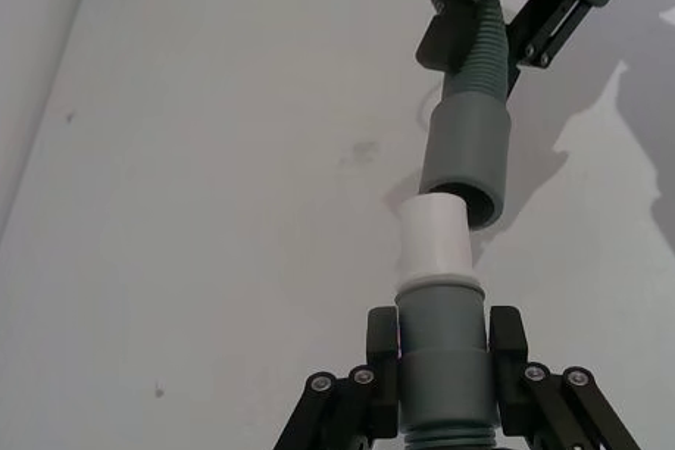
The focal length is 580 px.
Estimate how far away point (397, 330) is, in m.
0.169
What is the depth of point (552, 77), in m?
0.344
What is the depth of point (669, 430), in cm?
24.4
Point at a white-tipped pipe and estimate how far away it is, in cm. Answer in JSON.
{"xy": [436, 237], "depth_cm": 17.5}
